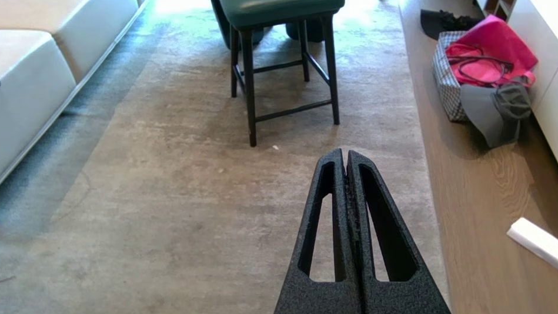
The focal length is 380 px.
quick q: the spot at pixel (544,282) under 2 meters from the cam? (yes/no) yes
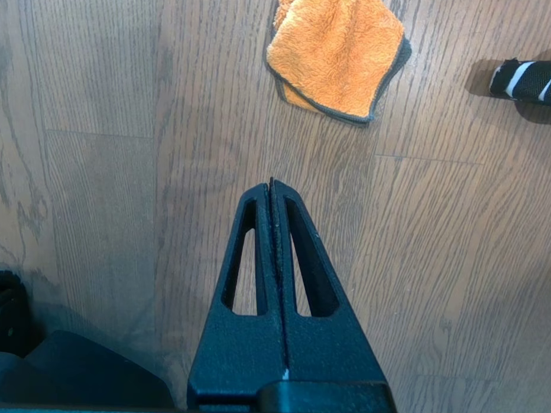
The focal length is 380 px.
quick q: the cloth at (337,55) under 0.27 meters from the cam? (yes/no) no
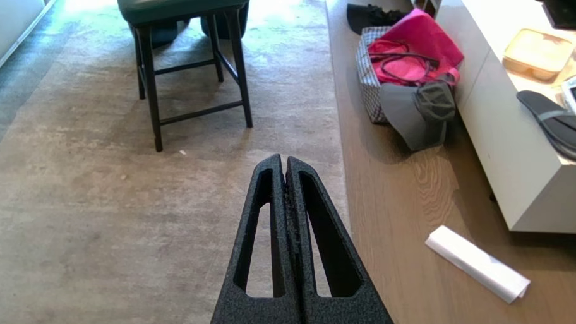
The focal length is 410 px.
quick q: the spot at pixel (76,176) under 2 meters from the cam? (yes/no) yes
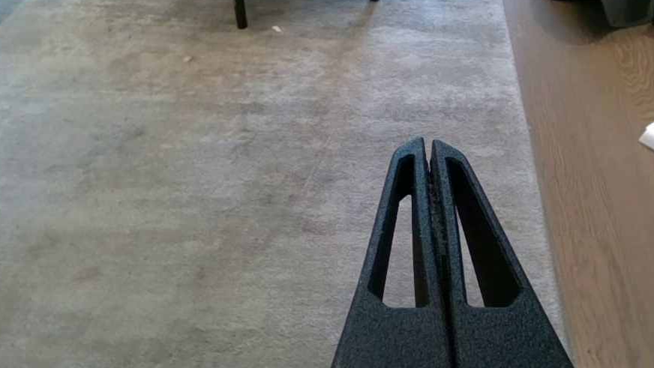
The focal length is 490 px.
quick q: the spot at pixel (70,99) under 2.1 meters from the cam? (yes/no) yes
